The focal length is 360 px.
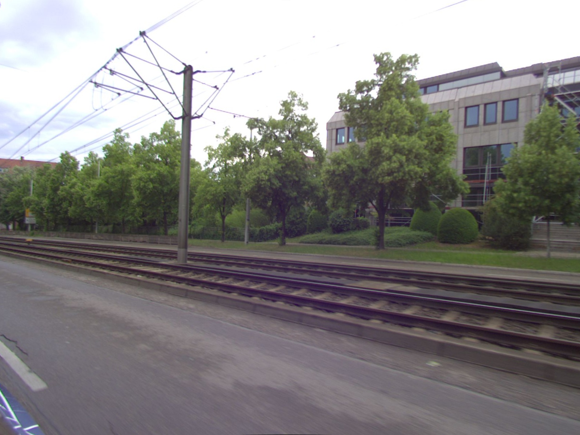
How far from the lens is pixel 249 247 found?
2825 centimetres

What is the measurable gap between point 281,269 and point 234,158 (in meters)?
16.2

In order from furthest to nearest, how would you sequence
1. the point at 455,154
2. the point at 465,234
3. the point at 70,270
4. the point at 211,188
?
the point at 211,188 → the point at 465,234 → the point at 455,154 → the point at 70,270

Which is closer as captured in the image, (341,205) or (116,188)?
(341,205)

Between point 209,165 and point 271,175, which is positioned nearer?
point 271,175

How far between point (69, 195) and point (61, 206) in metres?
8.75

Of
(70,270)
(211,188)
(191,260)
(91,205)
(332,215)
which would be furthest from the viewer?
(91,205)

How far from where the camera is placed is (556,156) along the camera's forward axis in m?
15.5

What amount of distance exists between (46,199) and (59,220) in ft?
18.2

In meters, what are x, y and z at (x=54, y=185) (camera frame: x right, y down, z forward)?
(-36.41, -4.88, 55.88)

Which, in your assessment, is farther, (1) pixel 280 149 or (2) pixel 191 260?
(1) pixel 280 149

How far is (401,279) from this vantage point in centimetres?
1050

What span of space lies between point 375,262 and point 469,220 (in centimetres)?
936

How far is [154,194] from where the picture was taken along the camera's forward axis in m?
38.4

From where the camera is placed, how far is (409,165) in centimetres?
1783

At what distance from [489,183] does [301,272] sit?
22081 mm

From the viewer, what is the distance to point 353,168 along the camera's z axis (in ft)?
66.1

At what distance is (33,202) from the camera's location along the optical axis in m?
62.4

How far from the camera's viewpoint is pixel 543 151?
1615 cm

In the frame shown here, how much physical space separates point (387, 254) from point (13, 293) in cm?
1651

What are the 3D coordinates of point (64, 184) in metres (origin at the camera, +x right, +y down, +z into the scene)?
(-35.22, -5.04, 56.39)

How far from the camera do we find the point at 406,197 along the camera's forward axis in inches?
825

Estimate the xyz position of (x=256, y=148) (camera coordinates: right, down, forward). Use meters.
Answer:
(-2.63, -5.23, 28.07)
